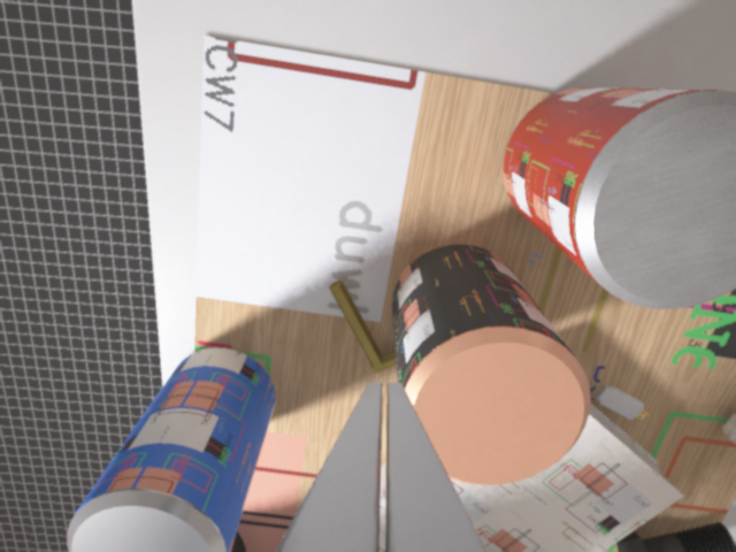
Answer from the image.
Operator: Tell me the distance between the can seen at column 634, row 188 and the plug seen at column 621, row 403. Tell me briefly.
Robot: About 201 mm.
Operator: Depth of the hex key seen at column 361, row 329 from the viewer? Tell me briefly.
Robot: Somewhere near 294 mm.
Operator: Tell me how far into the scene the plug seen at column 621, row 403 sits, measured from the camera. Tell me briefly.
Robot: Somewhere near 313 mm.
